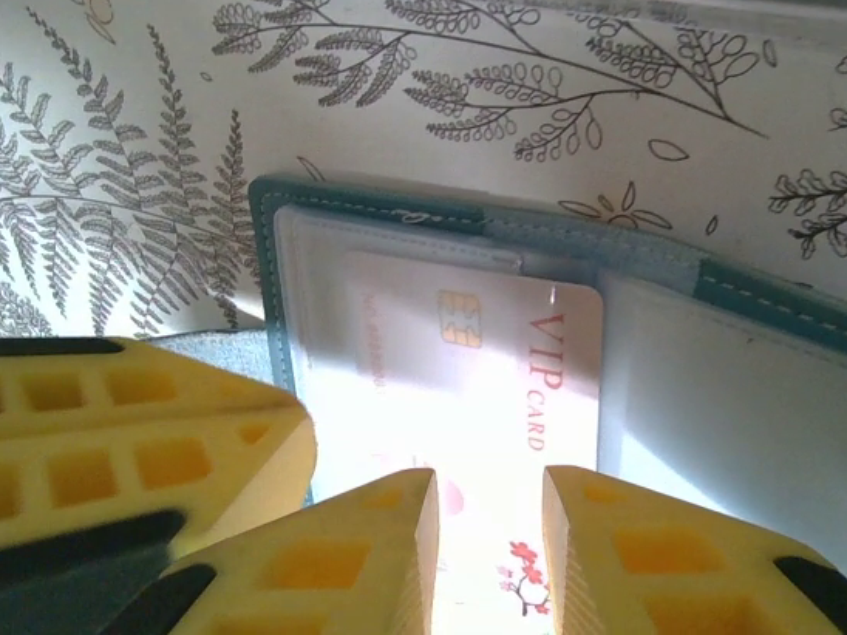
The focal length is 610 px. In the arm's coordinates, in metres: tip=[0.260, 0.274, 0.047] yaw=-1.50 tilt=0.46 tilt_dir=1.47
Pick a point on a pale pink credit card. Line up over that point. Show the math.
Pale pink credit card: at (479, 342)
Spot straight below the gripper: (549, 404)
Gap right in the picture ≈ -0.014 m
Gap up in the picture ≈ 0.011 m
Picture right, in the arm's axes = (cos(yaw), sin(yaw)) = (cos(-1.50), sin(-1.50)) = (0.071, -0.997)
Picture up, in the arm's axes = (-sin(yaw), cos(yaw)) = (0.997, 0.071)
Move = gap right × picture right + gap up × picture up = -0.014 × (0.071, -0.997) + 0.011 × (0.997, 0.071) = (0.010, 0.015) m
Goal = tip + move = (0.260, 0.274) + (0.010, 0.015) = (0.270, 0.289) m
Distance to move = √(0.010² + 0.015²) = 0.018 m
Lined up before moving (within 0.02 m)? 0.018 < 0.02, so yes
